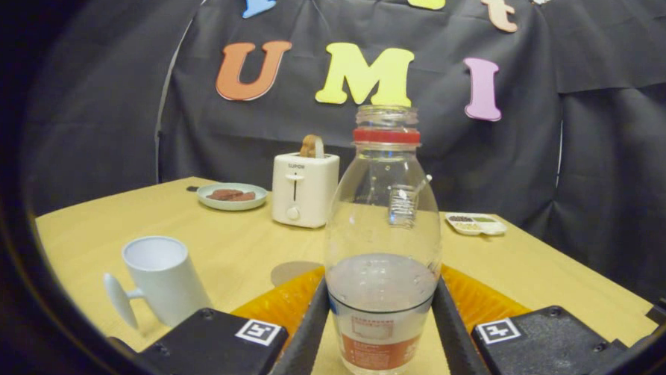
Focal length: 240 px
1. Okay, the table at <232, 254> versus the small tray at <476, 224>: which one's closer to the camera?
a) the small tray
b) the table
b)
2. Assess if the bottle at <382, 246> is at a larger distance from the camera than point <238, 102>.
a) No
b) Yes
a)
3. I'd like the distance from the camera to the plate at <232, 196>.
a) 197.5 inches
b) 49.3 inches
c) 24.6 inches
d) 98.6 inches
c)
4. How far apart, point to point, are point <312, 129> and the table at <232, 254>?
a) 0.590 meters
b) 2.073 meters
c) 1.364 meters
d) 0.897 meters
a)
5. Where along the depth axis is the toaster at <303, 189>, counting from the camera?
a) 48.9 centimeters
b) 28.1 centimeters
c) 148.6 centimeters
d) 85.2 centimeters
a)
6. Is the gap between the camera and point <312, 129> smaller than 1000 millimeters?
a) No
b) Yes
b)
